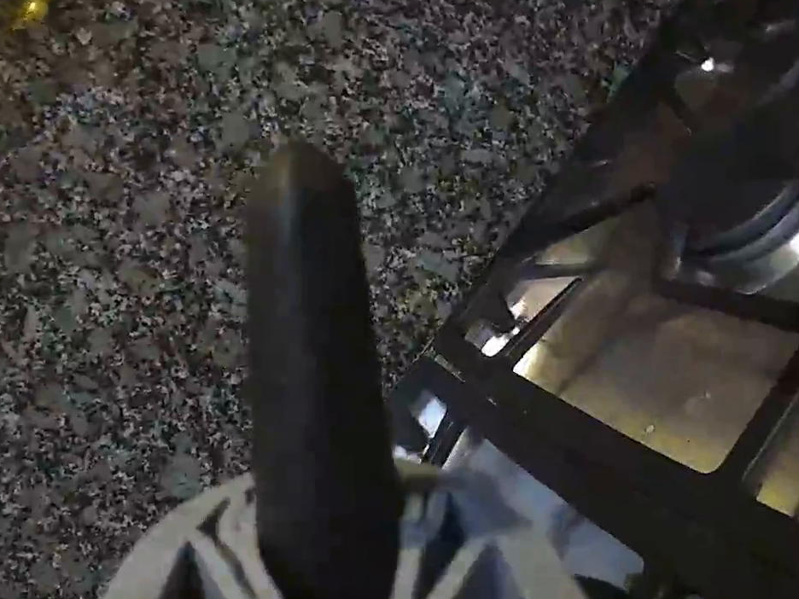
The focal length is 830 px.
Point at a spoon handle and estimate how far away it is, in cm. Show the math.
Location: (317, 405)
Endpoints: (254, 484), (397, 472)
Span in pixels = √((397 - 254)² + (484 - 472)²) = 144 px
Actual span ≈ 1.8 cm
Depth = focal length · actual span / span in pixels = 830 · 1.8 / 144 = 10.4 cm
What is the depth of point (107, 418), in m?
0.492
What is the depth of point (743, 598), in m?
0.218
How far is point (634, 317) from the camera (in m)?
0.364
